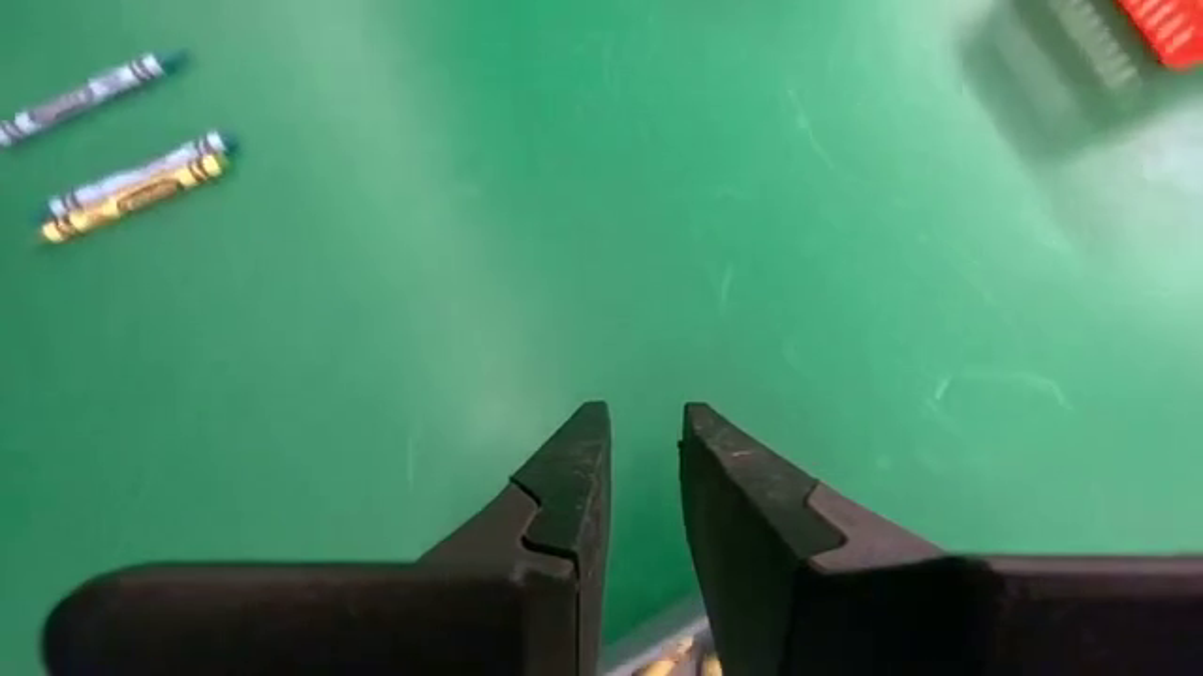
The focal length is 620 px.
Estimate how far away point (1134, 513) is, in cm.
24.0
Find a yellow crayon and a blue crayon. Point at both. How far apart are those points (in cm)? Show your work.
Yellow crayon: at (202, 169), depth ≈ 26.8 cm
Blue crayon: at (147, 66), depth ≈ 27.9 cm
Difference across the image ≈ 6.1 cm
Depth difference = 27.9 − 26.8 = 1.1 cm
Distance = √(difference across the image² + depth difference²) = √(6.1² + 1.1²) = 6.2 cm
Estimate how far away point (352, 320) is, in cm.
26.0
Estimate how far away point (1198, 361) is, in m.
0.252
